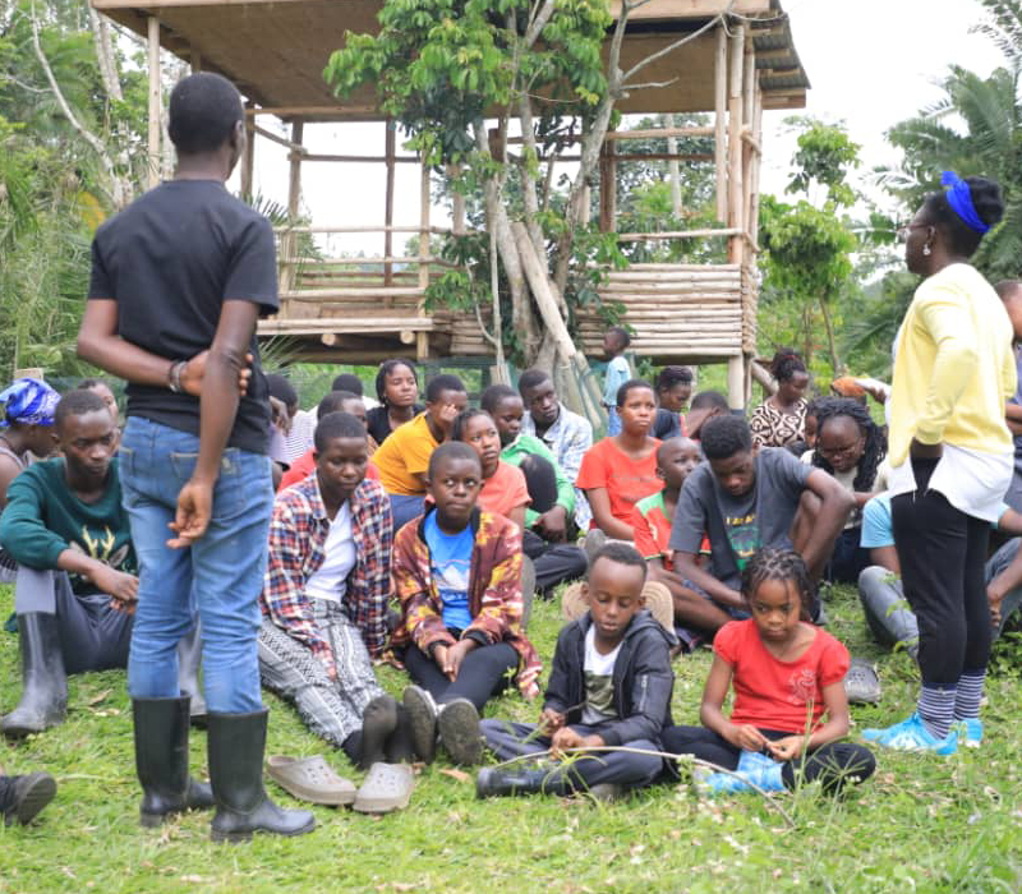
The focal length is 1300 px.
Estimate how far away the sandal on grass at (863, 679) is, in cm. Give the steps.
Edge pixels: (862, 659), (862, 705)
Real span ≈ 19.9 cm
Span in pixels = 705 − 659 = 46 px
Depth = focal length × real span / span in pixels = 1300 × 19.9 / 46 = 562.4 cm
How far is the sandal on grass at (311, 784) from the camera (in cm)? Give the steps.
Edge pixels: (267, 774), (355, 785)
Real span ≈ 29.6 cm
Span in pixels = √((355 − 267)² + (785 − 774)²) = 89 px
Depth = focal length × real span / span in pixels = 1300 × 29.6 / 89 = 432.4 cm
